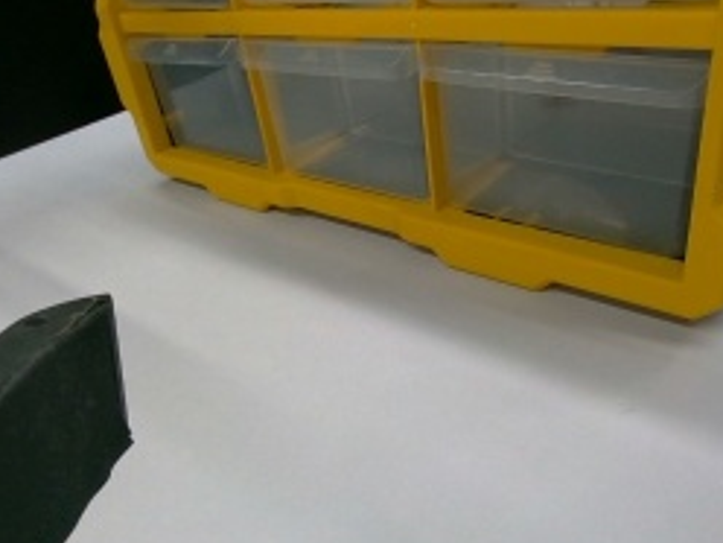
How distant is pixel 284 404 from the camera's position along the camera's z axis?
0.246 metres

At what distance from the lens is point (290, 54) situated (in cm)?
32.1

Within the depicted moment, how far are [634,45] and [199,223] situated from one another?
27.8cm

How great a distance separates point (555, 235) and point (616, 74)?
0.078m

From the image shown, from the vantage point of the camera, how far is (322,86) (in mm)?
330

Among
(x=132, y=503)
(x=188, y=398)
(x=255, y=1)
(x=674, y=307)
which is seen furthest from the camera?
(x=255, y=1)

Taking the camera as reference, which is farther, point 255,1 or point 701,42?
point 255,1

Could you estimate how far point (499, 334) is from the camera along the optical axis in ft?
0.854

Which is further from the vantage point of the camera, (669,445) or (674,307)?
(674,307)

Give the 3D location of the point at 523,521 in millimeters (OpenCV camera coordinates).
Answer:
(48, 74, 185)

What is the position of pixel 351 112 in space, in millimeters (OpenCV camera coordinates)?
(-5, -81, 325)

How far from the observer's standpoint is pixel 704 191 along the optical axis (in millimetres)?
213

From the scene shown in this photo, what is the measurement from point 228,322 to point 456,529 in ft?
0.511

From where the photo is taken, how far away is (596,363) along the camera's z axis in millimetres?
237

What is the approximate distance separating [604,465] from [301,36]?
0.236 metres

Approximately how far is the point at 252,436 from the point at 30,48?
141.0 cm

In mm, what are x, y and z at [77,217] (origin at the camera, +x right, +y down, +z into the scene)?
(-198, -38, 443)

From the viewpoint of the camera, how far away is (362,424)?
0.755ft

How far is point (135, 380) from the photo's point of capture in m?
0.274

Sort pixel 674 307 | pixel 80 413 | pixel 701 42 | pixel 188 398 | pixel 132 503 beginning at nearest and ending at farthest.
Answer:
pixel 80 413, pixel 701 42, pixel 132 503, pixel 674 307, pixel 188 398

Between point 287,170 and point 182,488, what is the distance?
0.699 feet

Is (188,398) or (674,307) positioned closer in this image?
(674,307)

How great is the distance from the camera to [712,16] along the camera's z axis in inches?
7.32
